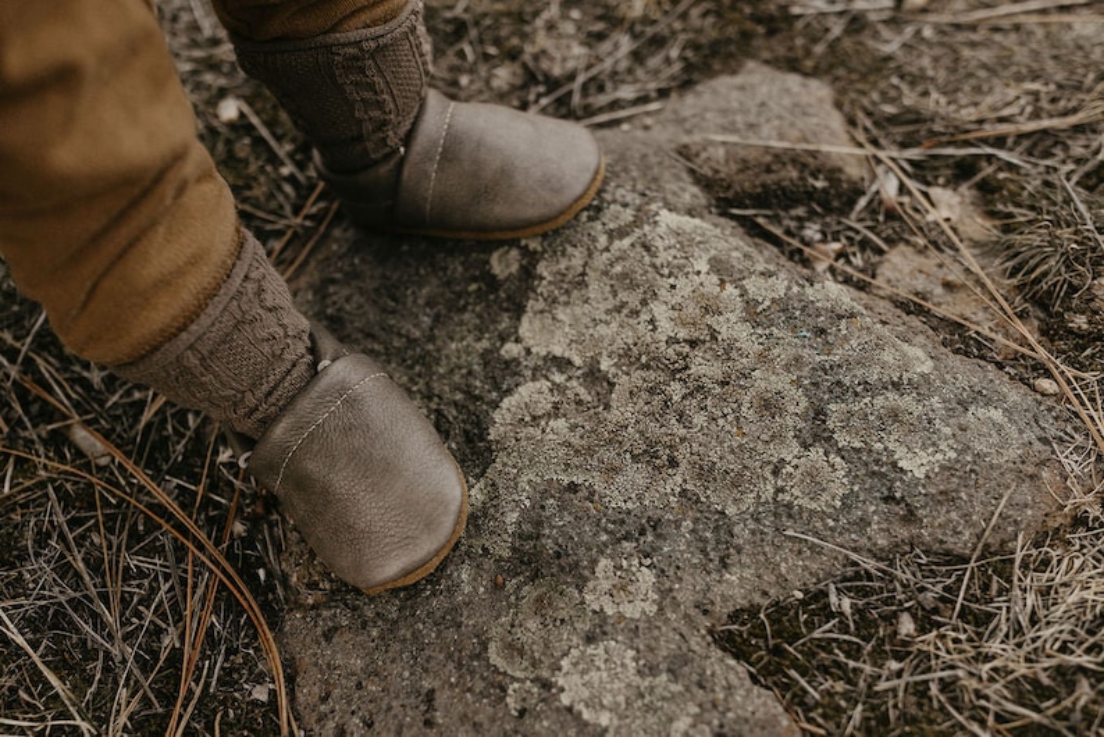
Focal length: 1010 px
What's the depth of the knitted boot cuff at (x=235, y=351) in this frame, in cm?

37.3 centimeters.

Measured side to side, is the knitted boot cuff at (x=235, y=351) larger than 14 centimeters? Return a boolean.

False

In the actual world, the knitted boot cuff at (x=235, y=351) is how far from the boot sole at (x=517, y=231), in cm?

15.6 centimeters.

